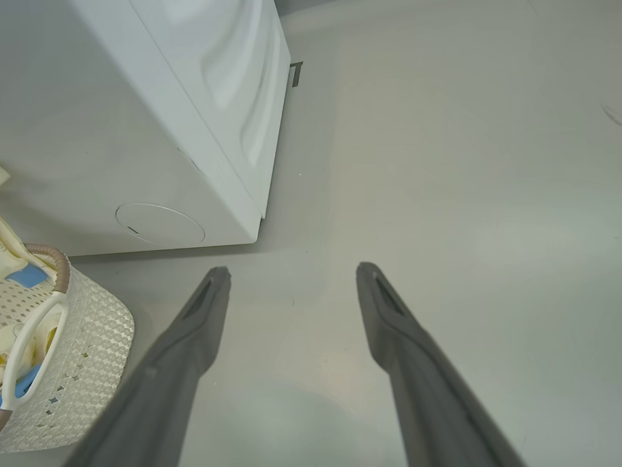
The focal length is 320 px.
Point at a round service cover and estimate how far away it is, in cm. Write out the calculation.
Location: (161, 224)
Edges: (116, 213), (204, 237)
Size in the image = √((204 − 116)² + (237 − 213)²) = 91 px
Physical size ≈ 10.9 cm
Depth = focal length × physical size / size in the image = 320 × 10.9 / 91 = 38.3 cm
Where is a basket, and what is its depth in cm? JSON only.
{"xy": [93, 330], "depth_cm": 36.0}
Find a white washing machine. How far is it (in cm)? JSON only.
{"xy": [138, 130], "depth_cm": 26.2}
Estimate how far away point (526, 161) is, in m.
0.406
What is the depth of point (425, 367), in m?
0.069
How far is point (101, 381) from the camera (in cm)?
37.0
